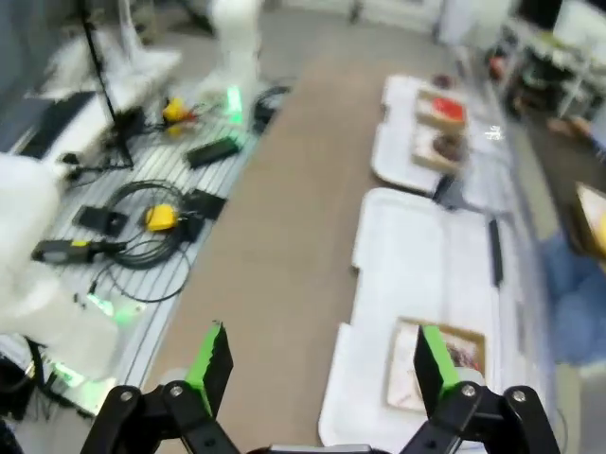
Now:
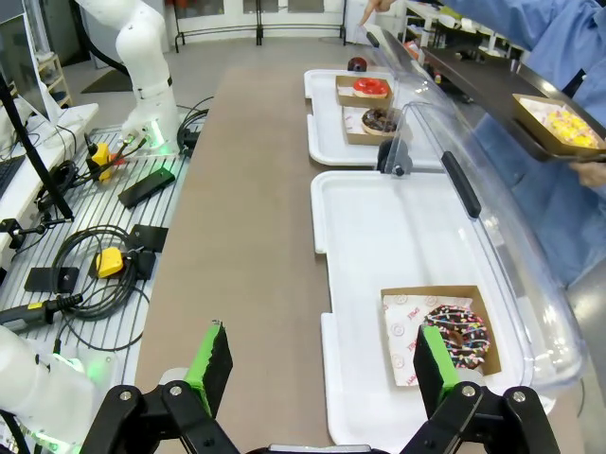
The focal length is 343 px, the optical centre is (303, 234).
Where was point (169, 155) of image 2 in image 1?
[239, 125]
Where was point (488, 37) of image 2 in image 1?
[574, 76]
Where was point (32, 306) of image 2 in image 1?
[76, 244]
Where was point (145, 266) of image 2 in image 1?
[193, 229]
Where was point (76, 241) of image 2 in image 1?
[130, 189]
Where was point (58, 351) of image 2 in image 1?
[92, 291]
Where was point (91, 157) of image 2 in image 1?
[161, 110]
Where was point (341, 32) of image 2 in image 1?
[435, 30]
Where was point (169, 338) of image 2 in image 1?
[200, 310]
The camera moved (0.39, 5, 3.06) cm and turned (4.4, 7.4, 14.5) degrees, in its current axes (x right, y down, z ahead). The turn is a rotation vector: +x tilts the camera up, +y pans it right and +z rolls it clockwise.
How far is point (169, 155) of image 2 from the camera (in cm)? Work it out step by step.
Same point in image 1: (239, 125)
Lens distortion: too large to triangulate
Depth by eye: about 90.8 cm
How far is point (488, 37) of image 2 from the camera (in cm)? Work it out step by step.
Same point in image 1: (574, 76)
Lens distortion: too large to triangulate
Depth by eye: about 248.2 cm
